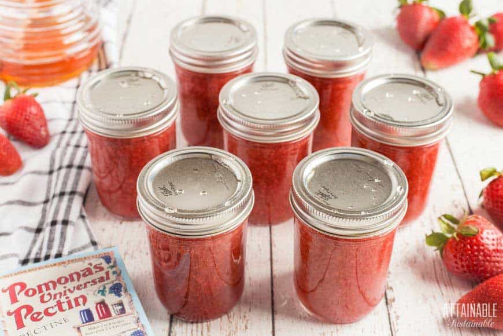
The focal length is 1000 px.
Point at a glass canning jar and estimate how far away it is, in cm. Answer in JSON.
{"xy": [346, 230], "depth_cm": 61.2}
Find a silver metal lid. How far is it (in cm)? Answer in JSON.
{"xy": [349, 192], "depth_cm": 63.8}
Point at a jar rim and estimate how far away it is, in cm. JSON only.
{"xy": [192, 203], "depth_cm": 63.1}
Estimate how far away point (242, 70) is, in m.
0.771
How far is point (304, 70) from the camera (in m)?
0.764
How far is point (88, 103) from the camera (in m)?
0.719
